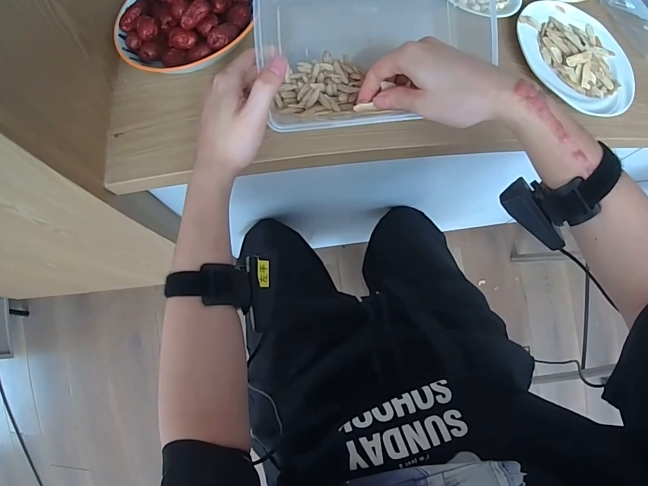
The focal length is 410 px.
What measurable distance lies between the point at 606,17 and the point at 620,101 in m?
0.188

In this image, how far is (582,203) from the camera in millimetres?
260

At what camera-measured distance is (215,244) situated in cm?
34.2

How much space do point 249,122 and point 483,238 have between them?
1.115 meters

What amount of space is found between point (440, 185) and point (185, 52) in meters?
0.573

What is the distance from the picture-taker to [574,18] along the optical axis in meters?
0.426

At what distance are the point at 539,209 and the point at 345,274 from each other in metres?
0.932

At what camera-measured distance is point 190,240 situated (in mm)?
339

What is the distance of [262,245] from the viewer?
671 millimetres

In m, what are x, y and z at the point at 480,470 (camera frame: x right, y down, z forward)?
(0.114, 0.181, 0.264)

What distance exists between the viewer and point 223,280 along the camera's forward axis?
13.58 inches

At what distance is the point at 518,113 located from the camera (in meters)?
0.254

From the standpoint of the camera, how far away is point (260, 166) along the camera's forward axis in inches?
16.64

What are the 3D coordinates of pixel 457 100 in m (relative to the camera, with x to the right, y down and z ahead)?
(0.098, -0.108, 0.280)

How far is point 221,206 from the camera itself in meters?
0.353

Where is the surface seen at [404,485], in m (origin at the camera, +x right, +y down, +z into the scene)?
(0.056, 0.196, 0.279)
